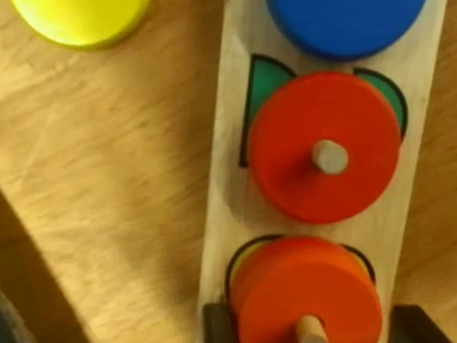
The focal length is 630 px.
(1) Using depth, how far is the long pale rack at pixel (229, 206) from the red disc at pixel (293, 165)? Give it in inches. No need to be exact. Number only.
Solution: 1
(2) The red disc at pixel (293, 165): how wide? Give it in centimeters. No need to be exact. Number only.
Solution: 4
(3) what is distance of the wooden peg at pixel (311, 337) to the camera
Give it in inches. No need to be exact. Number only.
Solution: 6
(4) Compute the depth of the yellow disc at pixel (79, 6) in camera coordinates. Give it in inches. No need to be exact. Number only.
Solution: 6
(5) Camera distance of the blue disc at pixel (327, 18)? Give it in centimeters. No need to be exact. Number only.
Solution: 14
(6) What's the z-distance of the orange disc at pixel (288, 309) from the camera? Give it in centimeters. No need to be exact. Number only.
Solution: 16
